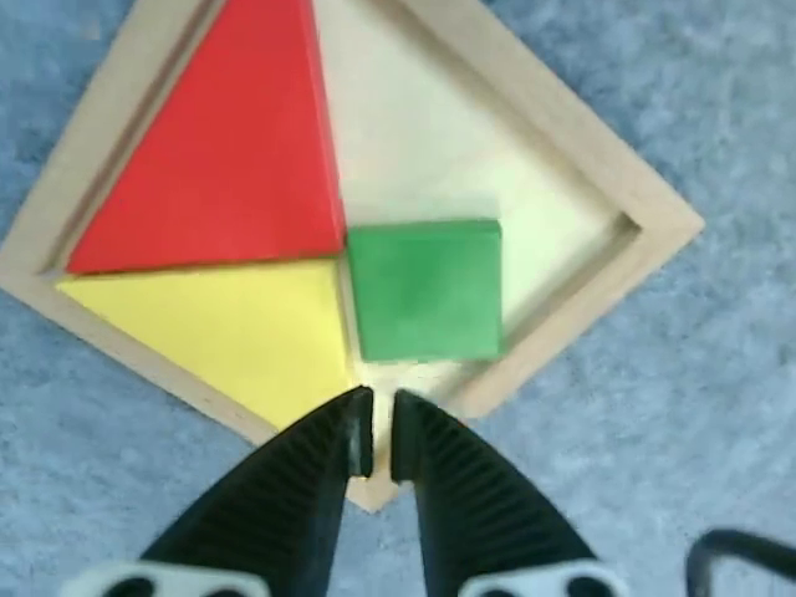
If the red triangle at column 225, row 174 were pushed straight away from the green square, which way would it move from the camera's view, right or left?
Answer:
left
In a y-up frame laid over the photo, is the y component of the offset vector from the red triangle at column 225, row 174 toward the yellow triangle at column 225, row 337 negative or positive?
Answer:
negative
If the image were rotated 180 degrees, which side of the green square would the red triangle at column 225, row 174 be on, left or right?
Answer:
right
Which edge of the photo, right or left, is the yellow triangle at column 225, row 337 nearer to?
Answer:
left
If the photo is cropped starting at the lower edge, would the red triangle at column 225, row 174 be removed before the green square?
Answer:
no
